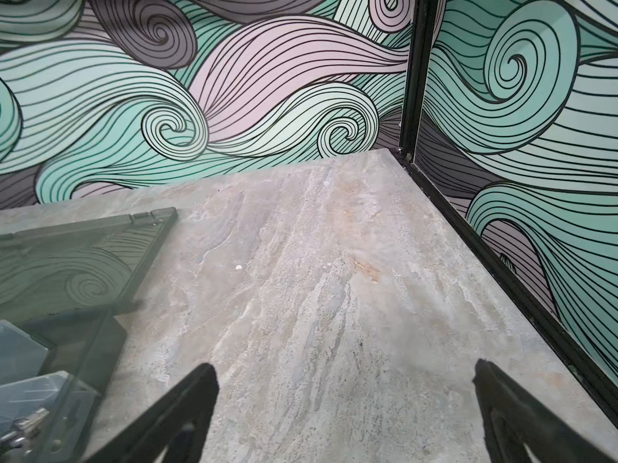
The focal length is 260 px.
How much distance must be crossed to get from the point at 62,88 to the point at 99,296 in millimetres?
331

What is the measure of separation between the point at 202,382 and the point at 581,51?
1.296 feet

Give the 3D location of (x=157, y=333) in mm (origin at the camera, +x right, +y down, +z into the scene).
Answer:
(-165, 105, 315)

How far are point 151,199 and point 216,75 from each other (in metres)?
0.237

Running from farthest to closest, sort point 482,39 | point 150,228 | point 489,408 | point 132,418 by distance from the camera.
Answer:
point 150,228, point 482,39, point 132,418, point 489,408

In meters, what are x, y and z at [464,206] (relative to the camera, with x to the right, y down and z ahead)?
(0.282, -0.043, 0.439)

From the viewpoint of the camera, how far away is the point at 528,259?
0.329 metres

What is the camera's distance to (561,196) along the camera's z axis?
27.0cm

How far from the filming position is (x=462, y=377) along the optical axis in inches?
9.06

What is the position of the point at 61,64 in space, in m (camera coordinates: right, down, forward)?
(-0.370, -0.238, 0.448)

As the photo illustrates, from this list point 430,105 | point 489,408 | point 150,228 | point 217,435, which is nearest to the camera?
point 489,408

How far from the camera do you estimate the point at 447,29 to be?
0.398 meters

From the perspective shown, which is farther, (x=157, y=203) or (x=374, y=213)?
(x=157, y=203)

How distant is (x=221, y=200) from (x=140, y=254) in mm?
141

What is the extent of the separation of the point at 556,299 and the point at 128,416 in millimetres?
482

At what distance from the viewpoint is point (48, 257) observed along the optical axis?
0.428 metres

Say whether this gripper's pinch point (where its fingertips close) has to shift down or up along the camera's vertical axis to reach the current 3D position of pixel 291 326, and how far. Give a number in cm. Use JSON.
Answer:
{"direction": "down", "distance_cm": 4.9}

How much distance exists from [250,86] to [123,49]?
0.187 m

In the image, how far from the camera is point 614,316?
234 millimetres

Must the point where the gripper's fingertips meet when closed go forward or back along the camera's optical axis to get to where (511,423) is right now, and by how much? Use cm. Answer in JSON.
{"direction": "back", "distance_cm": 3.5}

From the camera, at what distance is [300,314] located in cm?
30.4

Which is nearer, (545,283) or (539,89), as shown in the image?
(539,89)

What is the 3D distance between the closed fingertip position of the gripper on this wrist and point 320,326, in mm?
201

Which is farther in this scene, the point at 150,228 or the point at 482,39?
the point at 150,228

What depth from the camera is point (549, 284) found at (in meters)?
0.303

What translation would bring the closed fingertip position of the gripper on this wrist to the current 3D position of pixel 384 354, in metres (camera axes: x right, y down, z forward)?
(0.066, 0.067, 0.163)

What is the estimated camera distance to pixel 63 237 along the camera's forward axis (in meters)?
0.457
